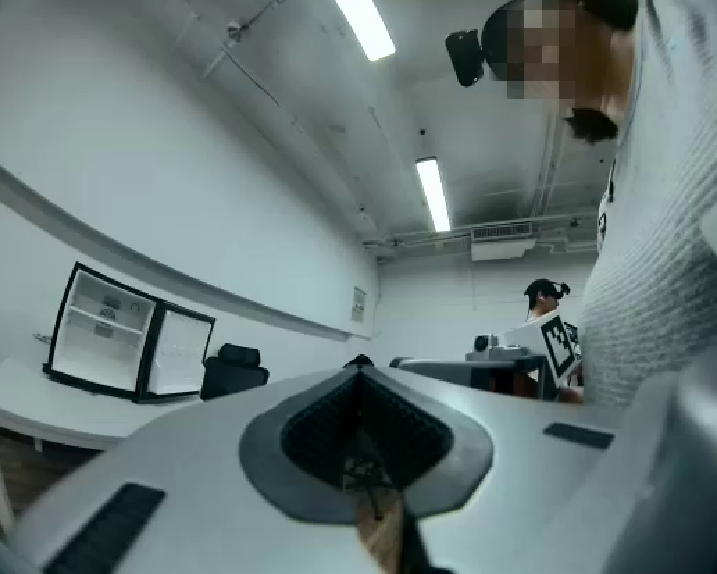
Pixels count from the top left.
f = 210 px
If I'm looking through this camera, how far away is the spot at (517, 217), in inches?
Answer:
114.9in
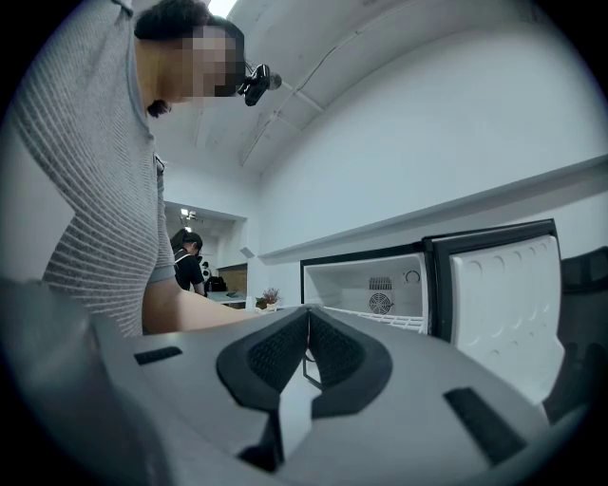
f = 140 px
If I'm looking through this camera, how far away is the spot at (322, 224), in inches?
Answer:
48.8in
